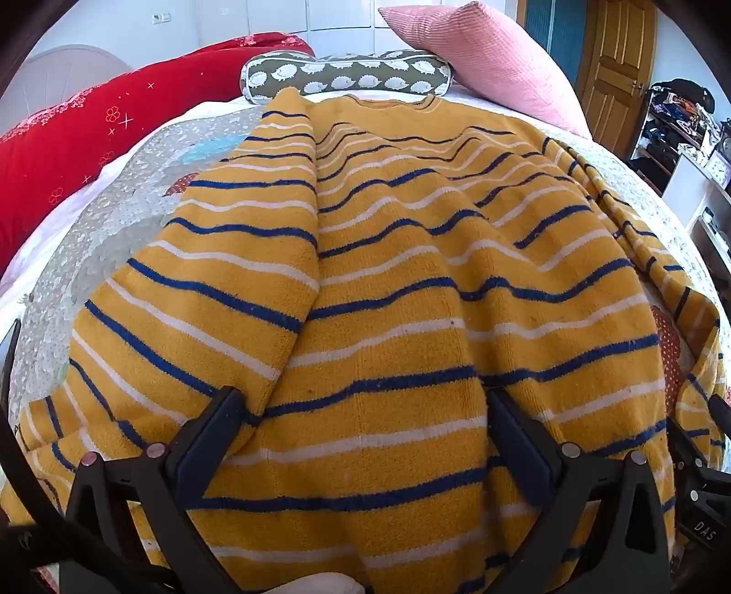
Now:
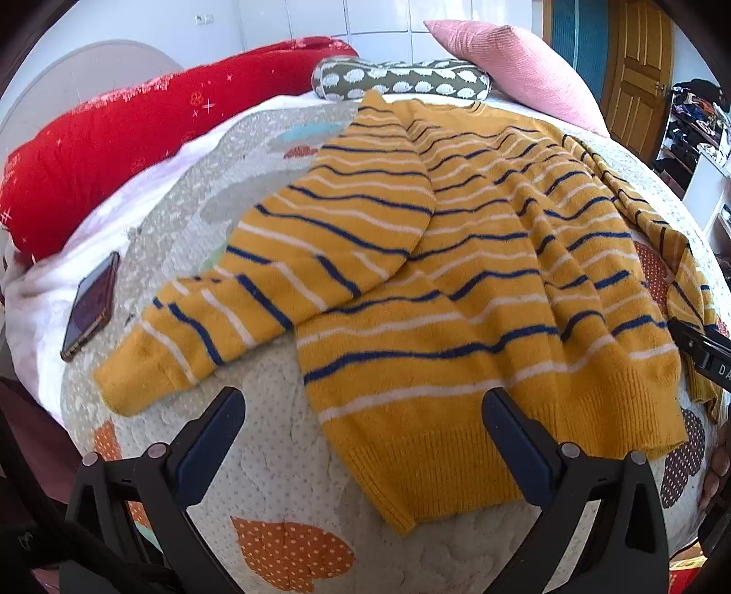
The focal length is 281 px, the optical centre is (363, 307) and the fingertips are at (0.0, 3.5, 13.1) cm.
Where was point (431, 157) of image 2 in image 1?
[339, 185]
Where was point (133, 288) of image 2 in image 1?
[17, 387]
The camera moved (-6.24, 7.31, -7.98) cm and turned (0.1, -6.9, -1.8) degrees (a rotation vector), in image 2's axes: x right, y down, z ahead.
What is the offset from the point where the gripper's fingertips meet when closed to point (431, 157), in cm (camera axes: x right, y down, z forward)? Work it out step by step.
Same point in image 1: (339, 185)
Lens distortion: too large to triangulate
Depth by eye ≈ 25.2 cm
Right of the camera ≈ 7.0 cm
Down from the camera ≈ -15.4 cm
Offset = (right, down, depth) − fingertips = (7.0, -15.4, 25.2) − (0.0, 3.5, 13.1) = (7.0, -18.9, 12.1) cm
If I closed now, would that point be between the fingertips? no
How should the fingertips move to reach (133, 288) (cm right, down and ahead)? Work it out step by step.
Same point in image 1: (17, 387)
Lens distortion: too large to triangulate
Depth by eye ≈ 19.2 cm
Right of the camera ≈ -20.9 cm
Down from the camera ≈ -1.8 cm
Offset = (right, down, depth) − fingertips = (-20.9, -1.8, 19.2) − (0.0, 3.5, 13.1) = (-20.9, -5.3, 6.1) cm
If I closed now, would that point be between the fingertips? no
